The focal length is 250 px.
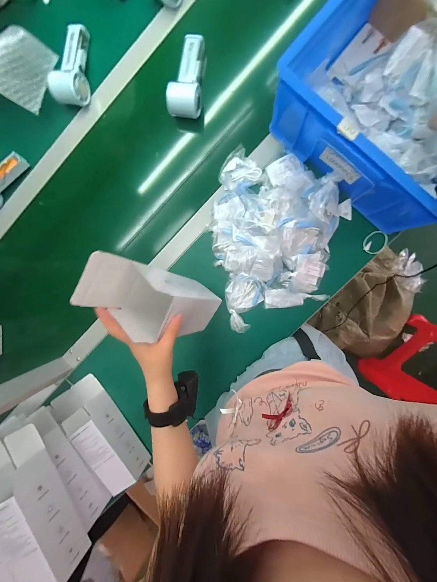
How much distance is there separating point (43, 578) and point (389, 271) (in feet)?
4.509

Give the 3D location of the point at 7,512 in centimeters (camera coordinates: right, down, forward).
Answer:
(-33.1, 34.9, 38.5)

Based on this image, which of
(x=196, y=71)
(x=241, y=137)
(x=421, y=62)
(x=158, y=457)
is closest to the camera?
(x=158, y=457)

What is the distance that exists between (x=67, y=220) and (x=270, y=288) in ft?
1.859

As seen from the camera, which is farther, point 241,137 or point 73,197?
point 241,137

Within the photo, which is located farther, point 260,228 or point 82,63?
point 82,63

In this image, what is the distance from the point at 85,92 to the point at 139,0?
0.766ft

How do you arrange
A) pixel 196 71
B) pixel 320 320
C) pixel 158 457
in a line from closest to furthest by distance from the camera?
pixel 158 457 → pixel 196 71 → pixel 320 320

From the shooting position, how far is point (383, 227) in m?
0.499

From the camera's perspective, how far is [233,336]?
1.804 feet

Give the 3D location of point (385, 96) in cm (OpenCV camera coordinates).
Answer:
(30.8, -35.8, 45.2)

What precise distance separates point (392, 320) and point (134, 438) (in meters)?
1.157

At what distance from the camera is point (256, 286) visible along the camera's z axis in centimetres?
53.0

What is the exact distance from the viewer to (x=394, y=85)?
441 millimetres

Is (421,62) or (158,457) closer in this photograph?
(158,457)

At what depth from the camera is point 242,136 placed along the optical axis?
2.885ft

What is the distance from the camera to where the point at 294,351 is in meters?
0.452

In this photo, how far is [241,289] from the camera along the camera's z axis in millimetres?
536

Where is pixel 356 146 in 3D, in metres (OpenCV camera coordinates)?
(0.201, -0.212, 0.359)

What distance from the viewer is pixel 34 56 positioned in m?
0.479

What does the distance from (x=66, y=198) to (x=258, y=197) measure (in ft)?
1.602

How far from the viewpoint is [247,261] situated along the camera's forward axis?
0.505 meters

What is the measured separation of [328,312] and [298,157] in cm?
74.0
